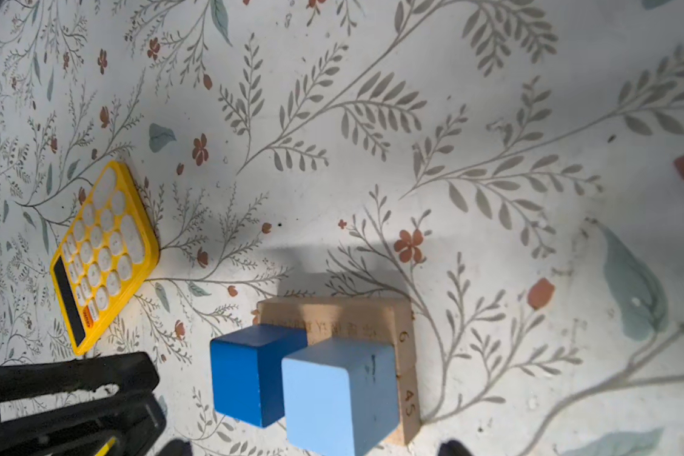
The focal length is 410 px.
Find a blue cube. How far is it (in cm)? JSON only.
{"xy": [341, 401], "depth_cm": 13.1}
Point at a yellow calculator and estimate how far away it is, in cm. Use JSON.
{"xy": [107, 254], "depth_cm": 29.7}
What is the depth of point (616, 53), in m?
0.117
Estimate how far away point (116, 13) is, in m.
0.298
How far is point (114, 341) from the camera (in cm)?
32.8
